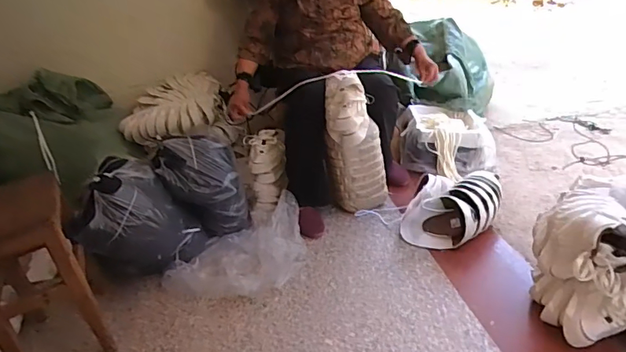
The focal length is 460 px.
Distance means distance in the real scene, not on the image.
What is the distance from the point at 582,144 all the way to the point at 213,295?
64.48 inches

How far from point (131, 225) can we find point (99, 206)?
9.3cm

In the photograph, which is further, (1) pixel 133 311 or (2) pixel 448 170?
(2) pixel 448 170

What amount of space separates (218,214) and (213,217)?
0.063 feet

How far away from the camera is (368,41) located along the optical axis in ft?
5.72

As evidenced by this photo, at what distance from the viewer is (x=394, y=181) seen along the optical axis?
1729 mm

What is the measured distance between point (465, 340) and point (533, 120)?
154.9 centimetres

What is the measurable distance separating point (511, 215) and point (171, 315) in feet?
3.52

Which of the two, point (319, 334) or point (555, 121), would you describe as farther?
point (555, 121)

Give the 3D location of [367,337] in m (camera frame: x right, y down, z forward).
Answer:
(0.128, 0.383, 1.093)

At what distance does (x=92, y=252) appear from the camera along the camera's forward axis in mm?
1175

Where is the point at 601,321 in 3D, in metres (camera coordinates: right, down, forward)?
(0.592, 0.299, 0.948)

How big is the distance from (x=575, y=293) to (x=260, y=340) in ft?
2.36

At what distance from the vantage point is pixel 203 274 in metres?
1.33

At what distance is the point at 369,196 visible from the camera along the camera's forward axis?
1543 mm

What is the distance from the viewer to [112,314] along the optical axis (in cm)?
124.7

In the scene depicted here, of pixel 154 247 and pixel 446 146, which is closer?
pixel 154 247

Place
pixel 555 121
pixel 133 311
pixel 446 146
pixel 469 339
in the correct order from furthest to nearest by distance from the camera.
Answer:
pixel 555 121
pixel 446 146
pixel 133 311
pixel 469 339

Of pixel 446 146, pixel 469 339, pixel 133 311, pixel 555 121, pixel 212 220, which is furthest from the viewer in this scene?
pixel 555 121

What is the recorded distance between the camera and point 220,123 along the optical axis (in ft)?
5.99

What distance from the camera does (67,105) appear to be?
1823 millimetres

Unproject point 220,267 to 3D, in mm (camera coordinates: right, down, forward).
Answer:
(-267, 264, 1335)

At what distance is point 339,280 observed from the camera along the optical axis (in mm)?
1282
